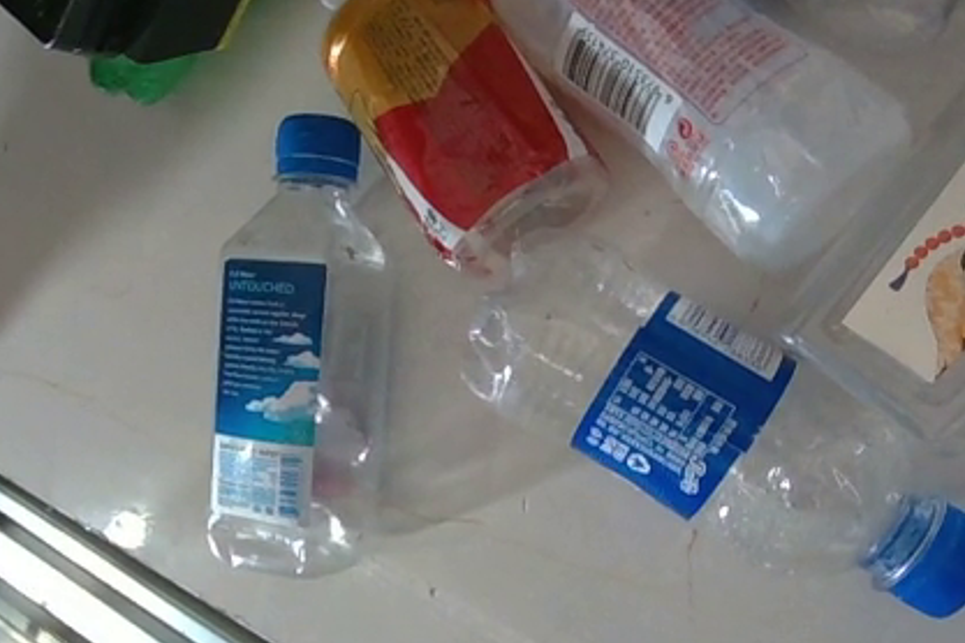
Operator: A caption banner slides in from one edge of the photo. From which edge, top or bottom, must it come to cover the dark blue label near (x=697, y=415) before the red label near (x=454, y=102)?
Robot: bottom
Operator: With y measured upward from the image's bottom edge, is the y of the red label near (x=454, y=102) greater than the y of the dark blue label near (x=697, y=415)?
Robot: yes
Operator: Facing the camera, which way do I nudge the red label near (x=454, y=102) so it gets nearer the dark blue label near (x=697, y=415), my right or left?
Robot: left
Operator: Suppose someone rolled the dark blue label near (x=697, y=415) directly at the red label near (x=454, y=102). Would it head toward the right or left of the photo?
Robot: left
